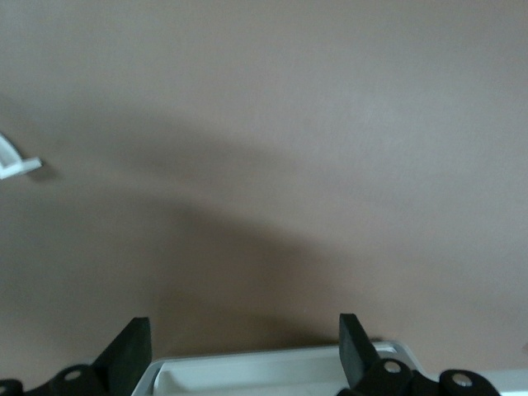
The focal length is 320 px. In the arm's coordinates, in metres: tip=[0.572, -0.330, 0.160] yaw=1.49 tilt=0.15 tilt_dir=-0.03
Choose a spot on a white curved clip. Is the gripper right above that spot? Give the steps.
White curved clip: at (13, 165)
Going straight down, the gripper lands at: (255, 223)
Gap right in the image ≈ -0.224 m
Gap up in the image ≈ 0.065 m
Image right, in the arm's axes = (cos(yaw), sin(yaw)) = (cos(1.49), sin(1.49)) = (0.081, 0.997)
Image up, in the arm's axes = (-sin(yaw), cos(yaw)) = (-0.997, 0.081)
Move = gap right × image right + gap up × image up = -0.224 × (0.081, 0.997) + 0.065 × (-0.997, 0.081) = (-0.083, -0.218) m
Target = tip + move = (0.572, -0.330) + (-0.083, -0.218) = (0.489, -0.548) m
Length of the move = √((-0.083)² + (-0.218)²) = 0.233 m
Lined up (within 0.02 m)? 0.233 ≥ 0.02, so no
